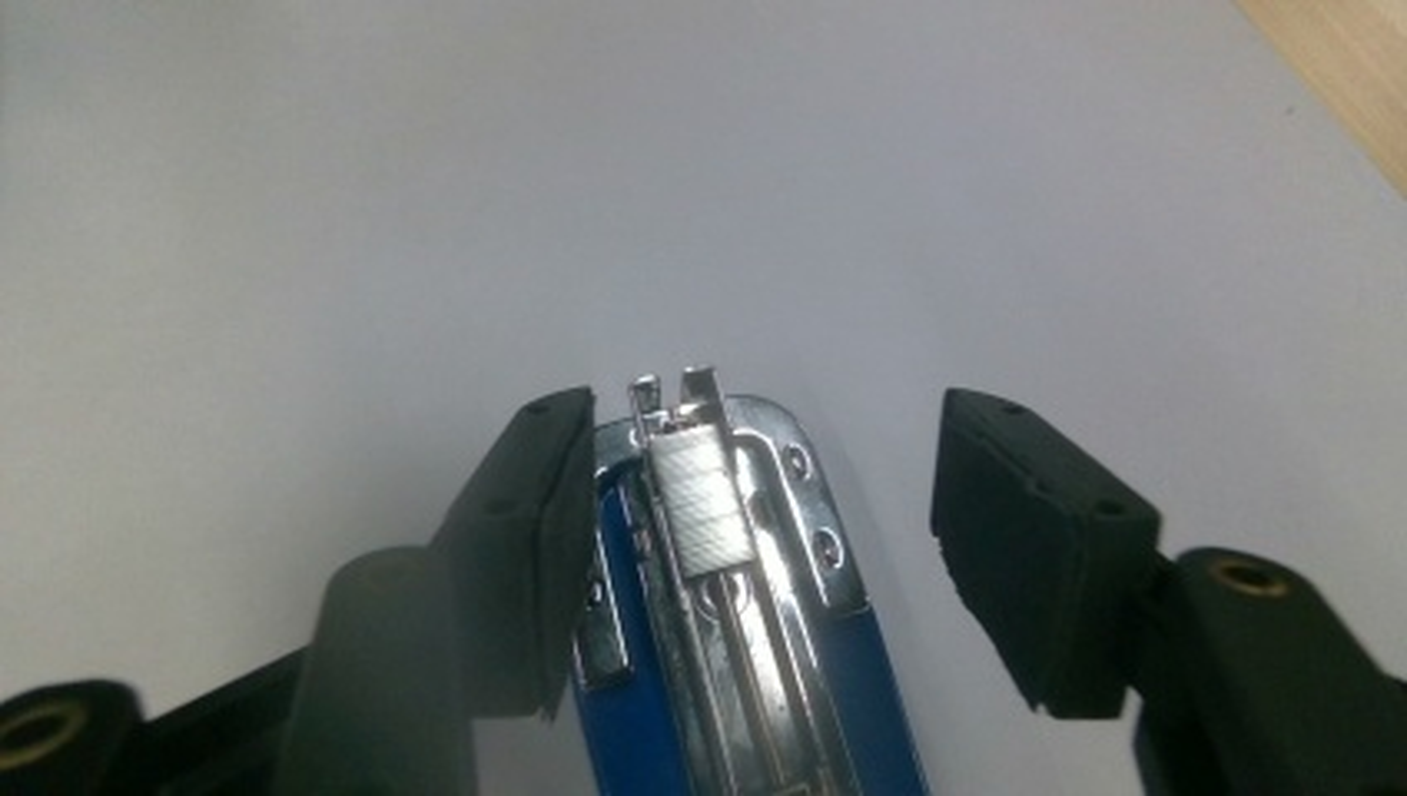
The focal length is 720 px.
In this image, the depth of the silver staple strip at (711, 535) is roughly 0.115m.
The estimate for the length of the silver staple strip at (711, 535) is 0.023m.
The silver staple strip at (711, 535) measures 0.011m across.
